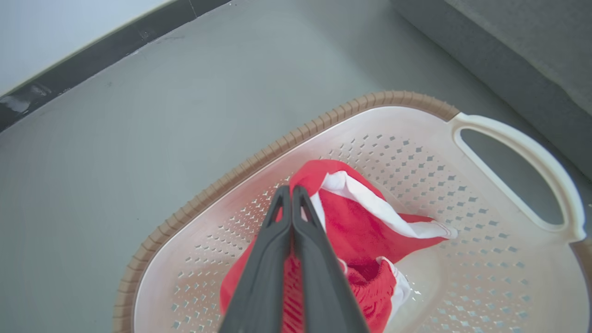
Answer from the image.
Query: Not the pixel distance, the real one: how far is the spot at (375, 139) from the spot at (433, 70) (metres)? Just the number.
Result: 0.285
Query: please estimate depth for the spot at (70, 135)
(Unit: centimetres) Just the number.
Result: 39.2
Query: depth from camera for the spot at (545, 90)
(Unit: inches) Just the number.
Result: 9.3
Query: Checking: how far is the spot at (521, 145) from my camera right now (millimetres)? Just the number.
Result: 134
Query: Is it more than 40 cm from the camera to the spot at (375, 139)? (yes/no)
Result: no
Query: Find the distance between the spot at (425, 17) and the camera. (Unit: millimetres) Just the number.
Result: 314
